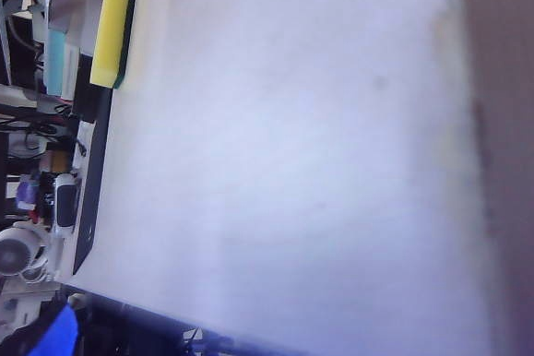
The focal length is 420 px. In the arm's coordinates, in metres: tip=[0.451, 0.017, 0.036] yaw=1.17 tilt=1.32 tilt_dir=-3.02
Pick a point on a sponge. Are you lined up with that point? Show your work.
Sponge: pixel (110, 56)
Going straight down, the gripper lands at: (241, 304)
Error right in the picture ≈ -0.317 m
Error up in the picture ≈ 0.266 m
Picture right, in the arm's axes = (cos(yaw), sin(yaw)) = (cos(1.17), sin(1.17)) = (0.390, 0.921)
Picture up, in the arm's axes = (-sin(yaw), cos(yaw)) = (-0.921, 0.390)
Move = error right * picture right + error up * picture up = -0.317 * (0.390, 0.921) + 0.266 * (-0.921, 0.390) = (-0.369, -0.188) m
Goal = tip + move = (0.451, 0.017) + (-0.369, -0.188) = (0.082, -0.171) m
Length of the move = sqrt((-0.369)^2 + (-0.188)^2) = 0.414 m
Lined up (within 0.02 m)? 0.414 >= 0.02, so no
